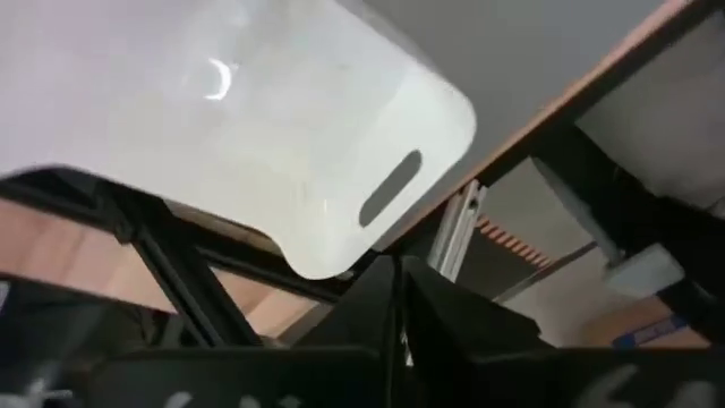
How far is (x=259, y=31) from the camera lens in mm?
196

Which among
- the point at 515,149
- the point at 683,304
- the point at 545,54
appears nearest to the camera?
the point at 545,54

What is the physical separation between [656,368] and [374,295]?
50 mm

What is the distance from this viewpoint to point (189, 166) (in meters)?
0.219

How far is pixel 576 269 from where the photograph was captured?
2.189m

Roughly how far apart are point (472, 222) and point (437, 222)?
2.9cm

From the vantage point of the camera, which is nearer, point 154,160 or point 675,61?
point 154,160

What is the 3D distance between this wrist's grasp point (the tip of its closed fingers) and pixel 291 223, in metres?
0.136

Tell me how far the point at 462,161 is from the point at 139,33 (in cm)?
21.9

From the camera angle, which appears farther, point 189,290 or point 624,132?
point 624,132

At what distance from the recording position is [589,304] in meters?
2.517

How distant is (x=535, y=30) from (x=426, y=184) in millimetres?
123

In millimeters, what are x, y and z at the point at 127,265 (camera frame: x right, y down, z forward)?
(-191, 47, 292)

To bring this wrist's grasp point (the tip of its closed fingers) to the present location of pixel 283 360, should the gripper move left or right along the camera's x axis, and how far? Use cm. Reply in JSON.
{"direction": "left", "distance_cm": 1.8}

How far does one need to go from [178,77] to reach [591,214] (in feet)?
2.385

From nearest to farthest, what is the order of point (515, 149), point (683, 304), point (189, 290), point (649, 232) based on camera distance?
point (189, 290) → point (515, 149) → point (649, 232) → point (683, 304)

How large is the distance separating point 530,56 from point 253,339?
0.780ft

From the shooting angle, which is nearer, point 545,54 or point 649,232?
point 545,54

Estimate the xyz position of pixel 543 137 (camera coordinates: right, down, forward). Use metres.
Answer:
(0.134, -0.053, 0.275)

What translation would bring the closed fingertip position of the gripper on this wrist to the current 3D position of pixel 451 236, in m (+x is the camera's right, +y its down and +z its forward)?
(0.058, 0.004, 0.182)

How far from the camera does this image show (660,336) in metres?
2.474

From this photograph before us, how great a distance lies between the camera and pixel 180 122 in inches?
8.60

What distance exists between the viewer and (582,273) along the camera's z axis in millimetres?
2232

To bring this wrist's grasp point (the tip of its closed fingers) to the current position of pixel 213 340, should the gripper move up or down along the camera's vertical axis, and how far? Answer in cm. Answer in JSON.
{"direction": "down", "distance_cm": 5.2}

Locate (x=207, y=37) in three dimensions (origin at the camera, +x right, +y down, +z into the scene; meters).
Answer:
(-0.084, -0.090, 0.194)

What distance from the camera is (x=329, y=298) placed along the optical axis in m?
0.347

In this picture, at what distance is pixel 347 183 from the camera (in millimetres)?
264
